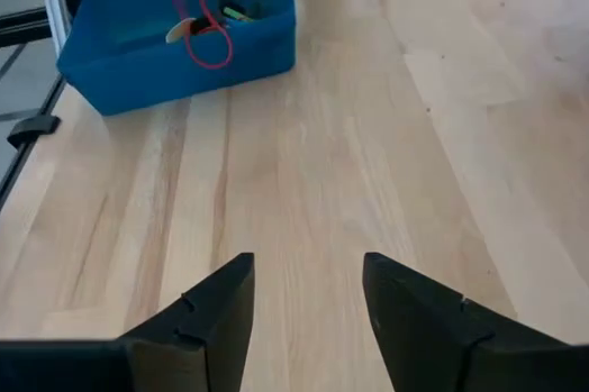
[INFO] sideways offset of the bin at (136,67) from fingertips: 5.9 inches left
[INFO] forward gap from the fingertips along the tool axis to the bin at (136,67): 11.6 inches
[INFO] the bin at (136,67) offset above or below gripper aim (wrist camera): 2.2 inches up
